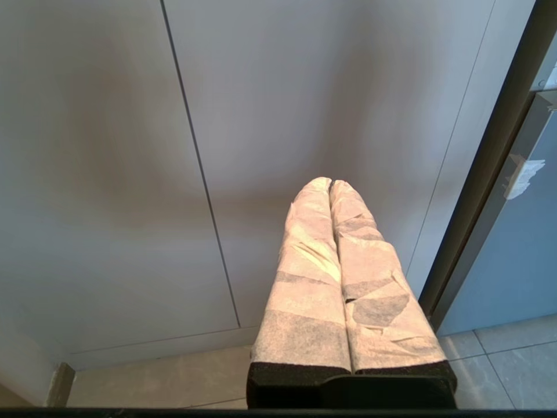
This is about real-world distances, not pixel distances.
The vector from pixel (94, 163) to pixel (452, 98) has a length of 60.1 centimeters.
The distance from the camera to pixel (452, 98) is 63.8 centimeters.
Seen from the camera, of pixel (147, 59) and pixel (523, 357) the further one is pixel (523, 357).
